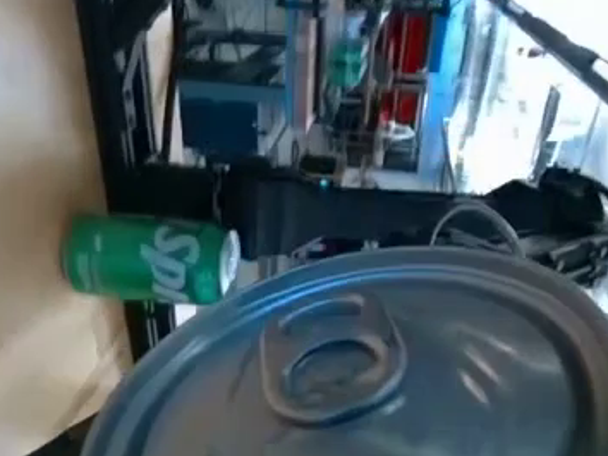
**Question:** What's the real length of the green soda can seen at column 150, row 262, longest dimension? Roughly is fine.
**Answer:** Best guess, 0.13 m.

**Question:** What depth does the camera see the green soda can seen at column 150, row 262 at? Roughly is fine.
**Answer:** 0.40 m.

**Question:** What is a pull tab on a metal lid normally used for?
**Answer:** It is normally pulled to open the container.

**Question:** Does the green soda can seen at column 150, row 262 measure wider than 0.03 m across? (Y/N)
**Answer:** Y.

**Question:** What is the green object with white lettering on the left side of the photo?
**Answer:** It is a can of Sprite.

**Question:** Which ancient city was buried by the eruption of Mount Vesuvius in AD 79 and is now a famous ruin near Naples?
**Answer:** Pompeii

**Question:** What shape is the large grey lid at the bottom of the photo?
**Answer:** The lid is round.

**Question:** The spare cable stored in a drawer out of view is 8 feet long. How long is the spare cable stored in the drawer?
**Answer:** The spare cable is 8 feet long.

